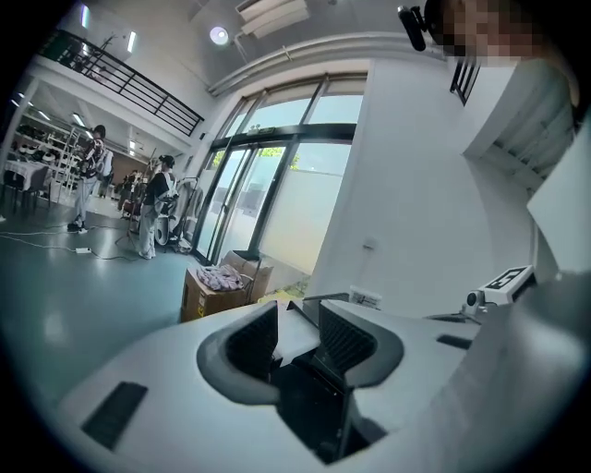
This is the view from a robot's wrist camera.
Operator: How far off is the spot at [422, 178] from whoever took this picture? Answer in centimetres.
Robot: around 90.2cm
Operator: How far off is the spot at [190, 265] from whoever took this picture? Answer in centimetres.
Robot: around 195.0cm
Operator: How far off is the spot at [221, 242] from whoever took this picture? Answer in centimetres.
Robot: around 211.9cm
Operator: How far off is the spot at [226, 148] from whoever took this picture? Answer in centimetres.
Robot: around 250.2cm
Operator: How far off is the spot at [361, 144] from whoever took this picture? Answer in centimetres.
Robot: around 116.1cm
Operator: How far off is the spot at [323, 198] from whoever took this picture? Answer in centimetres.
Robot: around 158.5cm
